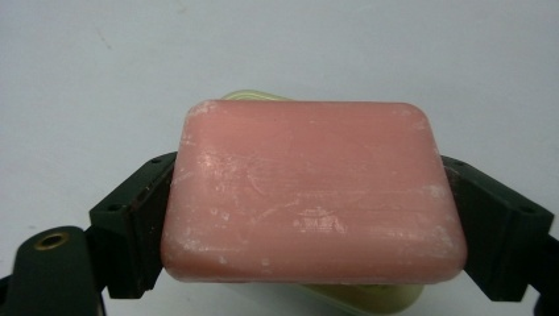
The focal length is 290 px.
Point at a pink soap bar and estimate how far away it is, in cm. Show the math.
Position in the image: (311, 202)
Edges: (171, 190), (450, 194)
Span in the image = √((450 − 171)² + (194 − 190)²) = 279 px
Actual span ≈ 7.2 cm
Distance from the camera = focal length × actual span / span in the image = 290 × 7.2 / 279 = 7.5 cm
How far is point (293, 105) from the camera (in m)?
0.086
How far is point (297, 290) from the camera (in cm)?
14.0
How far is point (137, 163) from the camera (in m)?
0.184
